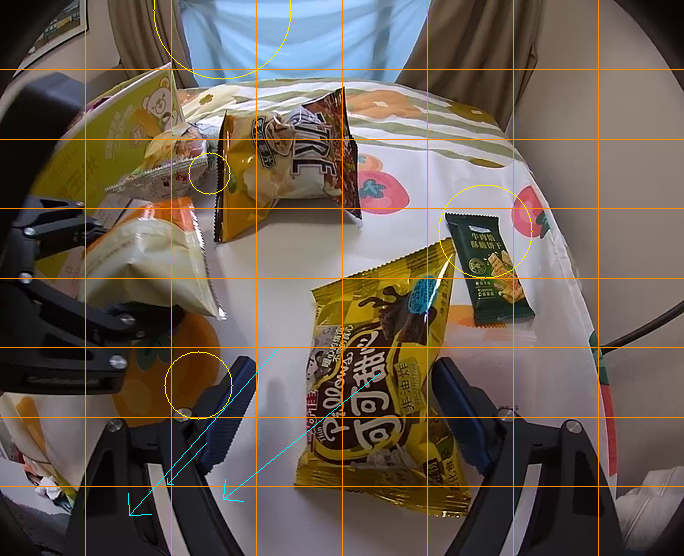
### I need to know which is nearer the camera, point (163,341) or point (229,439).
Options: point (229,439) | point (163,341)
point (229,439)

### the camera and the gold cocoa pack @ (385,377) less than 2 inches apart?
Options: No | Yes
No

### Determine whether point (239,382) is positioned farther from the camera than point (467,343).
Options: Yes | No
No

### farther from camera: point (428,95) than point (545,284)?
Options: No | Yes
Yes

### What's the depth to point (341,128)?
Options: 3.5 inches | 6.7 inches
6.7 inches

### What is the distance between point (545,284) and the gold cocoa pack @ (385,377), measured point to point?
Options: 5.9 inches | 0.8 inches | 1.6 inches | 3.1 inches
5.9 inches

